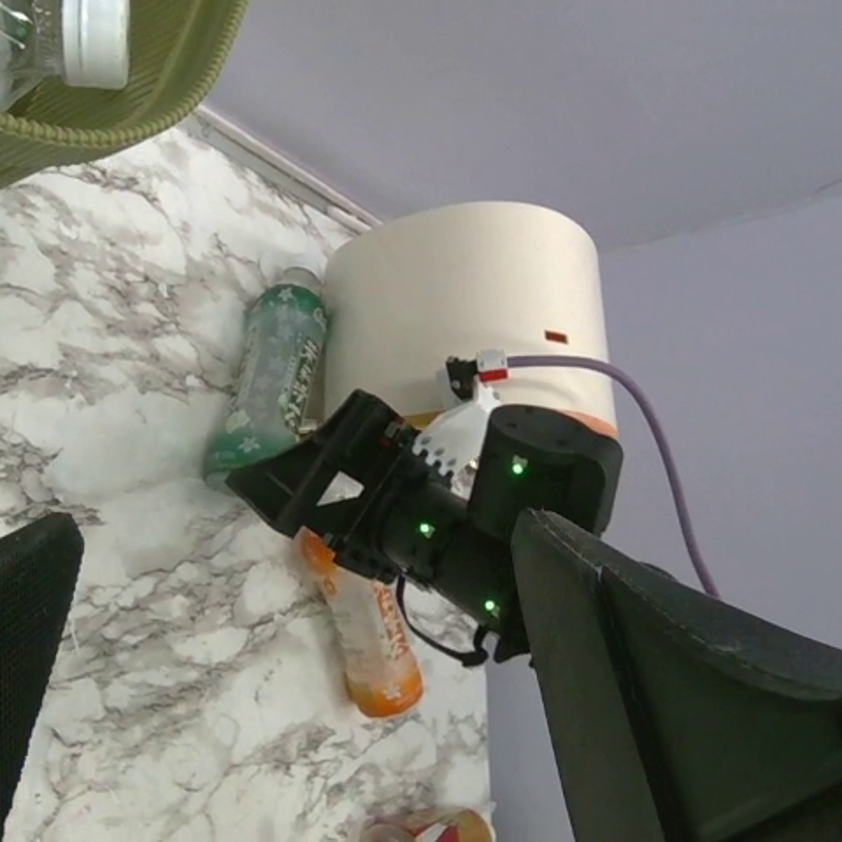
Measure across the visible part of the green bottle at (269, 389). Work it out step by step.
Actual size ≈ 5.8 cm
Edges: (237, 380), (307, 400)
Apparent size = √((307 - 237)² + (400 - 380)²) = 73 px
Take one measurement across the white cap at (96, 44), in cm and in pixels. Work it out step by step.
Actual size ≈ 1.8 cm
Edges: (62, 44), (127, 44)
Apparent size = 127 - 62 = 65 px
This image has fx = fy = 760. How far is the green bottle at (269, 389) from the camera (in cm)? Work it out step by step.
Distance = focal length × actual size / apparent size = 760 × 5.8 / 73 = 60.4 cm
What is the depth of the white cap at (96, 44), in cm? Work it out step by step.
Distance = focal length × actual size / apparent size = 760 × 1.8 / 65 = 21.0 cm
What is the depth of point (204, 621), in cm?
57.8
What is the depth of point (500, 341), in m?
0.554
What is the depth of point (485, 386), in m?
0.498
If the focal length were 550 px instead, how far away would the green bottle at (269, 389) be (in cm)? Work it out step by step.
Distance = focal length × actual size / apparent size = 550 × 5.8 / 73 = 43.7 cm
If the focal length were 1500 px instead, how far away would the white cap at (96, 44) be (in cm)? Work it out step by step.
Distance = focal length × actual size / apparent size = 1500 × 1.8 / 65 = 41.5 cm
